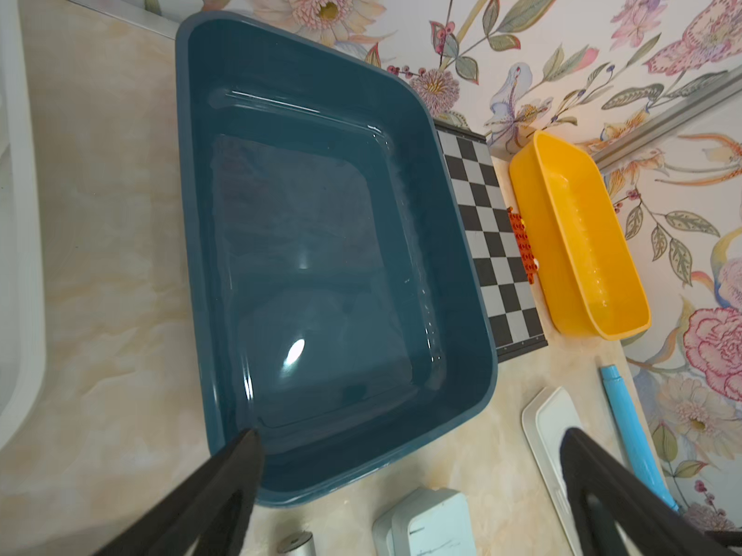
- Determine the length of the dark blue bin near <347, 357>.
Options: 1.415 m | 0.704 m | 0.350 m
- 0.350 m
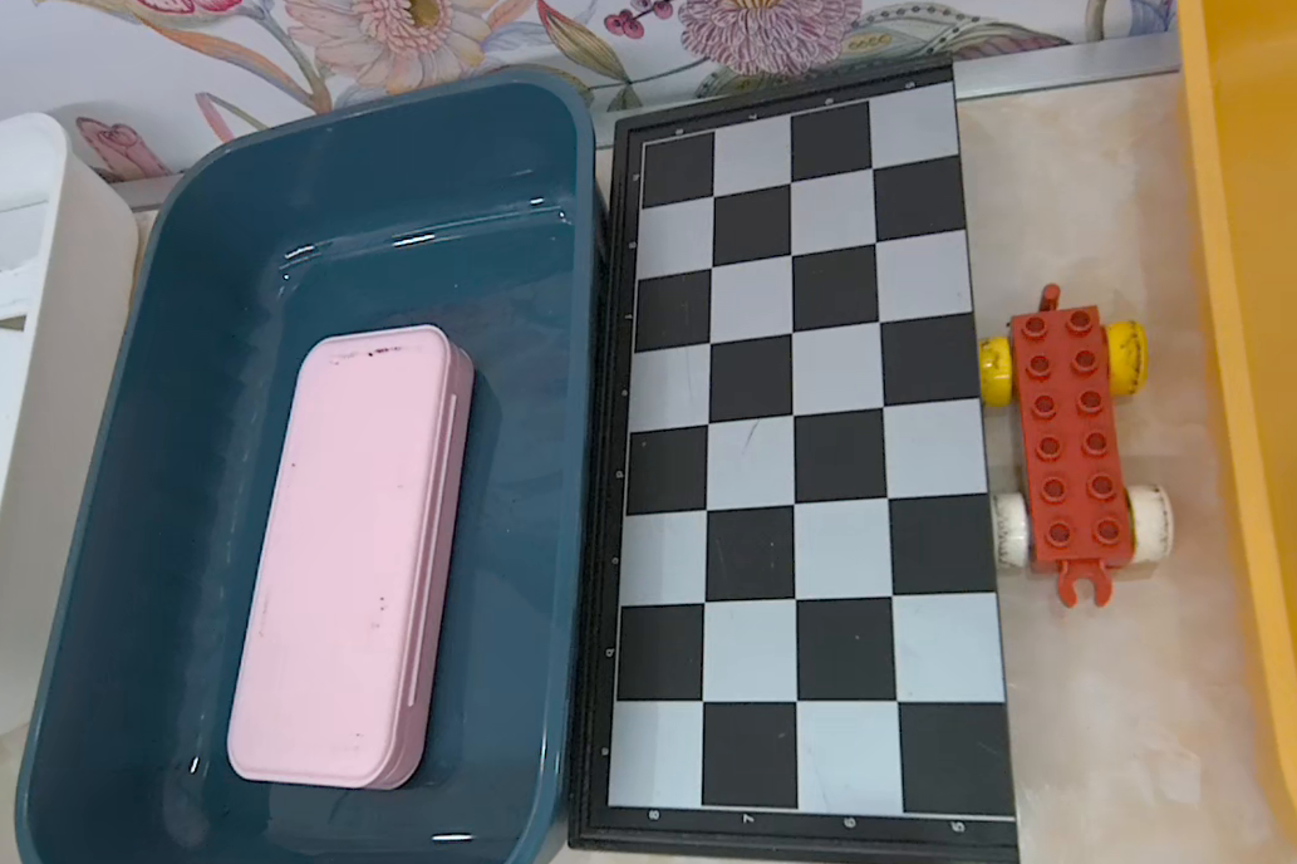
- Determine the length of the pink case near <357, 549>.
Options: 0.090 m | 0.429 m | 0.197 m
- 0.197 m
